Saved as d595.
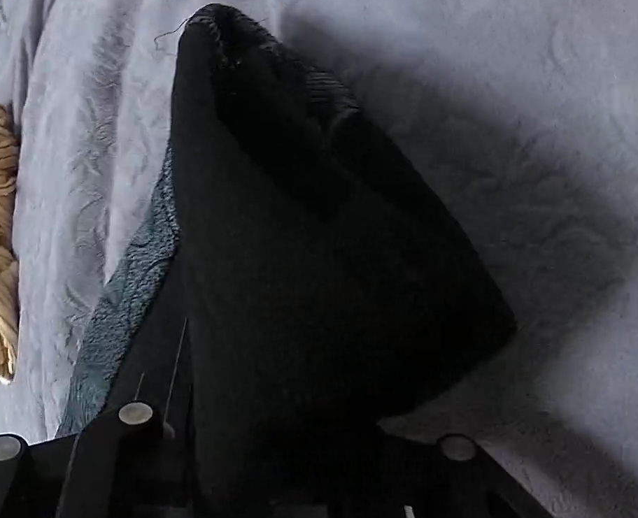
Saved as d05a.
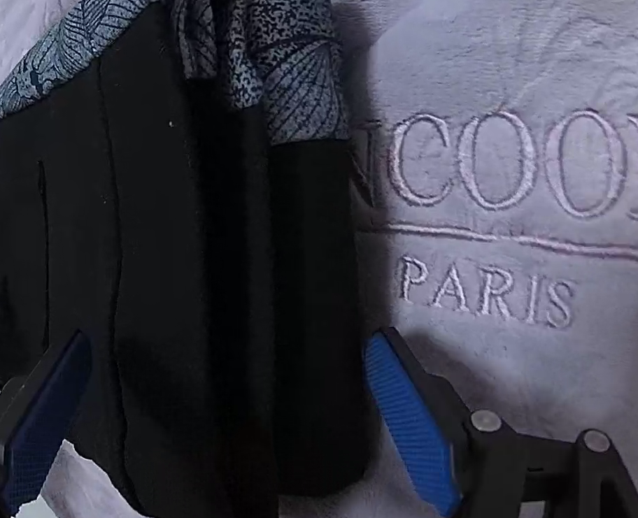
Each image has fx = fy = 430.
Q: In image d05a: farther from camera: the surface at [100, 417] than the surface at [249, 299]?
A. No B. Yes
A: B
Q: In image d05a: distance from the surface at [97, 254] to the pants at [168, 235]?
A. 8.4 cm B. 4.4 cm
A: B
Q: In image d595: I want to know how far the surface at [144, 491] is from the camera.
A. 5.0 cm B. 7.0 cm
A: B
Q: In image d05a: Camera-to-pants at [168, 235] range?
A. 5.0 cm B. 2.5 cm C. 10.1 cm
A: C
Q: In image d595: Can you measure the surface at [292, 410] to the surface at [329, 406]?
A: 0.8 cm
